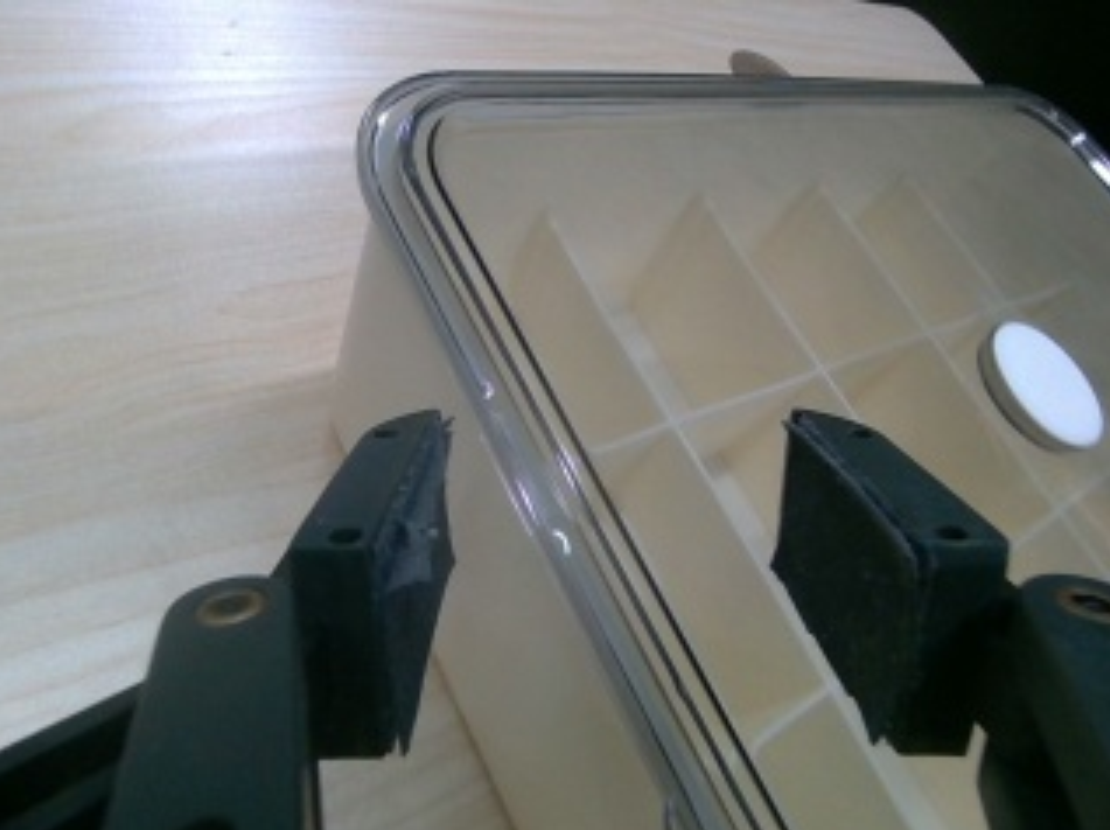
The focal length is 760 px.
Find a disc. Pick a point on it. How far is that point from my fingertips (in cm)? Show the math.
Where the fingertips would meet: at (607, 471), depth ≈ 11.4 cm
Disc: at (1045, 386), depth ≈ 18.7 cm
Ahead = object depth - fingertip depth = 18.7 - 11.4 = 7.3 cm
Right of the fingertips ≈ 11.5 cm
Down from the fingertips ≈ -1.6 cm
Distance = √(ahead² + right² + down²) = √(7.3² + 11.5² + (-1.6)²) = 13.7 cm
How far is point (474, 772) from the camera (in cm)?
16.6
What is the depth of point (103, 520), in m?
0.160
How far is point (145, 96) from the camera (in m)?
0.220
